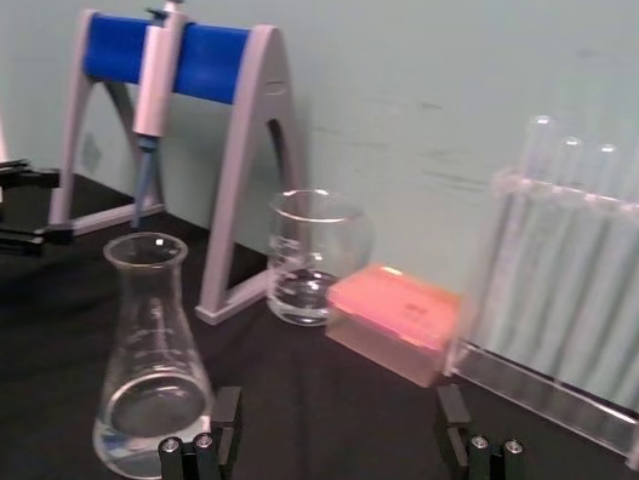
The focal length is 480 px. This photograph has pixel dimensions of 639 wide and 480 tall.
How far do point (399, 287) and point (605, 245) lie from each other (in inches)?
7.01

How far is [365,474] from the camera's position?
325 mm

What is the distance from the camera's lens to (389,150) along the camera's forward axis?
479mm

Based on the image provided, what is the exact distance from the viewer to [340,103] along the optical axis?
0.498m

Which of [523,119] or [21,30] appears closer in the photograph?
[523,119]

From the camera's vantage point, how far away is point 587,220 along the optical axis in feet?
1.247

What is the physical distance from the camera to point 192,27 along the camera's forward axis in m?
0.466

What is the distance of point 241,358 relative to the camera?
42.7 centimetres

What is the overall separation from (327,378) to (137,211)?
0.868 ft

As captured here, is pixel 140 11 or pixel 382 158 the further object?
pixel 140 11

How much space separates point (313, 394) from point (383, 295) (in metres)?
0.117

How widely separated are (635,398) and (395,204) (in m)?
0.272

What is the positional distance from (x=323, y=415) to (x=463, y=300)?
0.538ft

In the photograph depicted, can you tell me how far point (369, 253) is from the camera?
529 mm

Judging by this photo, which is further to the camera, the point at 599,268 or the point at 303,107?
the point at 303,107

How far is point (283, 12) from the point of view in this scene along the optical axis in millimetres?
509

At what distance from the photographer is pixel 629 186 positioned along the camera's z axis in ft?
1.172

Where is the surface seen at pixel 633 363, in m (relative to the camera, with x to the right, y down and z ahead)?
(0.262, 0.103, 0.394)

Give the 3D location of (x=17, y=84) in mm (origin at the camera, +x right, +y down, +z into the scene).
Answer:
(-580, -300, 912)

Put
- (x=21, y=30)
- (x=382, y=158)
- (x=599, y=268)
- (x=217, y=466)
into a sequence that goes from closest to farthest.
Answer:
(x=217, y=466)
(x=599, y=268)
(x=382, y=158)
(x=21, y=30)

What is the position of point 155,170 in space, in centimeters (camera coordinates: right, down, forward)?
(-24.7, -10.5, 72.1)

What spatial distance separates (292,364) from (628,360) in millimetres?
285

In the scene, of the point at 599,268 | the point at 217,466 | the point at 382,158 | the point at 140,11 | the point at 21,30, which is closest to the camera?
the point at 217,466
